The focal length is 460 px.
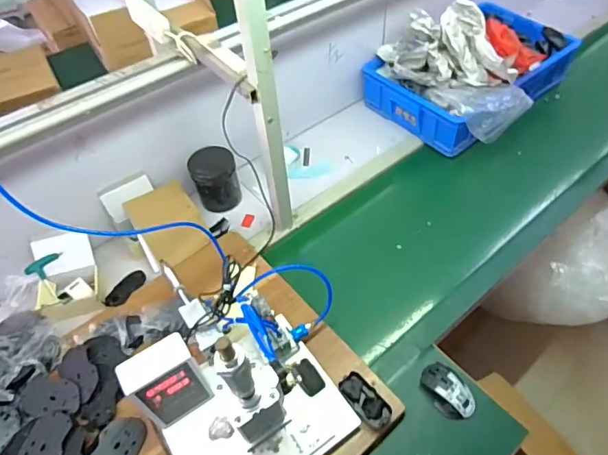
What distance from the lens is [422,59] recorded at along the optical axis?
4.298ft

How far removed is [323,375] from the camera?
891mm

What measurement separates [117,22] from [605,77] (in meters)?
2.13

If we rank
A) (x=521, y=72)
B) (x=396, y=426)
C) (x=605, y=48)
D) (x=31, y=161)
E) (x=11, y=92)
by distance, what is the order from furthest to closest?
1. (x=605, y=48)
2. (x=11, y=92)
3. (x=521, y=72)
4. (x=31, y=161)
5. (x=396, y=426)

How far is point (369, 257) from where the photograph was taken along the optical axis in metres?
1.17

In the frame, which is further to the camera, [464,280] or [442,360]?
[464,280]

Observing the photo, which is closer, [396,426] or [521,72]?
[396,426]

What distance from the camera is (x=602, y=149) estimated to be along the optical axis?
129.9cm

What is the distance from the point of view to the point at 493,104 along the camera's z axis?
3.936 ft

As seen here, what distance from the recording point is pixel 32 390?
923 millimetres

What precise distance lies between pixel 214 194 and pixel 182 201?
8.1 cm

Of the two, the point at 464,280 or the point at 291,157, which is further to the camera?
the point at 291,157

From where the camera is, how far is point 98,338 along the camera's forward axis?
0.98 meters

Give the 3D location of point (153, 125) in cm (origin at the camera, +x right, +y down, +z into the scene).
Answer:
(-35.5, -24.2, 110.8)

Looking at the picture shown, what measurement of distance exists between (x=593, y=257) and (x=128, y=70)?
1.30m

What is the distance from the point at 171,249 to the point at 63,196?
10.14 inches

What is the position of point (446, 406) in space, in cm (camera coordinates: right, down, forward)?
(28.0, 35.2, 88.0)

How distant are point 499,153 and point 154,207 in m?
1.00

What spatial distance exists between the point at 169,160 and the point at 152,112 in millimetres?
141

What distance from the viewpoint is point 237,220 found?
1.23 meters

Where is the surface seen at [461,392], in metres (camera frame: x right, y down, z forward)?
(0.310, 0.324, 0.879)

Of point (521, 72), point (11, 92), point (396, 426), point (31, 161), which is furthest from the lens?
point (11, 92)

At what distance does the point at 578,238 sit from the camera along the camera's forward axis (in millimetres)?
1273
